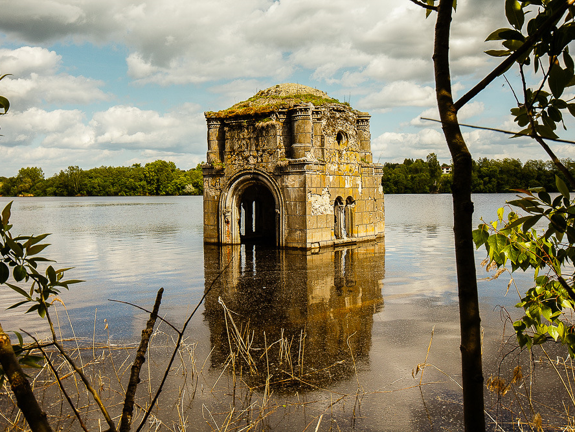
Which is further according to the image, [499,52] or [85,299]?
[85,299]

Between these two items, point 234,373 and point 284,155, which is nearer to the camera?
point 234,373

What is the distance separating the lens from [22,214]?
156ft

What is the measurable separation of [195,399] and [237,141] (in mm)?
14033

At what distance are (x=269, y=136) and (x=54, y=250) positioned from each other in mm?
10575

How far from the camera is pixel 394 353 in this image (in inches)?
263

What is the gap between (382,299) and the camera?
10020 millimetres

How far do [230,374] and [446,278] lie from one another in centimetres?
819

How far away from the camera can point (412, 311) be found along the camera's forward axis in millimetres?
9056

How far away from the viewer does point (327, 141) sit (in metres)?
18.1

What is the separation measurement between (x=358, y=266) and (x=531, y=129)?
12.9m

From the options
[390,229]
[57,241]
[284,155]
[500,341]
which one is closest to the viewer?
[500,341]

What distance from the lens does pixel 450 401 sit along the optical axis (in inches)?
205

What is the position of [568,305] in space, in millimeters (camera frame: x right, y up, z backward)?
(1443, -457, -2324)

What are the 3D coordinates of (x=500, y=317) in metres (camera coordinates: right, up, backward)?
(4.01, -1.90, -8.52)

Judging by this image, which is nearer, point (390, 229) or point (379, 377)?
point (379, 377)

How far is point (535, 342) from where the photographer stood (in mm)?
2274

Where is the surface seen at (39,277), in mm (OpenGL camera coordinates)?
(-985, -243, -1813)

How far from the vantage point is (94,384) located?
5.73 m

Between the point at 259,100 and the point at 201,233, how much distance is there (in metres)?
10.0

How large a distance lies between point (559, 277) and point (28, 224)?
37443 millimetres

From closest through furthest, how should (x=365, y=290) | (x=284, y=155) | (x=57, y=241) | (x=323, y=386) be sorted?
1. (x=323, y=386)
2. (x=365, y=290)
3. (x=284, y=155)
4. (x=57, y=241)

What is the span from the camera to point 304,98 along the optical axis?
19.0m
